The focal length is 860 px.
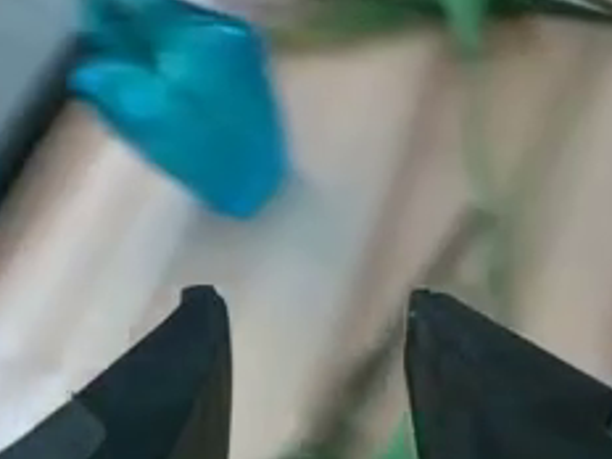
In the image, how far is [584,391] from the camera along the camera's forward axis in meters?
0.079

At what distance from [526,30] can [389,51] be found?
0.071m

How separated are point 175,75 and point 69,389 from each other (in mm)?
157

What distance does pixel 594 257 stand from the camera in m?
0.351

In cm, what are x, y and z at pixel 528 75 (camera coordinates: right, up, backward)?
(10.7, 7.5, -41.8)

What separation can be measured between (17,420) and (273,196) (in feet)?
0.535

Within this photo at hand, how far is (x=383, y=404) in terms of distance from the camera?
344 mm

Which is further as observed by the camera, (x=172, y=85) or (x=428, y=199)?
(x=428, y=199)

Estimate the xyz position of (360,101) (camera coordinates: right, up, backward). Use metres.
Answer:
(0.027, 0.067, -0.445)

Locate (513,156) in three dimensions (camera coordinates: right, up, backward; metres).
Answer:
(0.093, 0.033, -0.393)

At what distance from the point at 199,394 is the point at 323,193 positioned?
1.123 feet

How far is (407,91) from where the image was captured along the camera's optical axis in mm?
438

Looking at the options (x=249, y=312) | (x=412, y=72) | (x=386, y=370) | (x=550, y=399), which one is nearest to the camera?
(x=550, y=399)

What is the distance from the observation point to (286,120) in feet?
1.496

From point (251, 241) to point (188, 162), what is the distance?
5.3cm

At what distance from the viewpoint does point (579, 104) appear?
39.7 centimetres

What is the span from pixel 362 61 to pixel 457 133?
0.079m

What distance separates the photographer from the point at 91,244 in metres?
0.453

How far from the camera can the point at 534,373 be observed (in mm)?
83

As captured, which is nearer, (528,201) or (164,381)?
(164,381)

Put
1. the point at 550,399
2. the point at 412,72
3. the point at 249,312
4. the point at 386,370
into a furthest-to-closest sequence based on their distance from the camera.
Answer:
1. the point at 412,72
2. the point at 249,312
3. the point at 386,370
4. the point at 550,399

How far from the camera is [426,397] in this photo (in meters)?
0.099
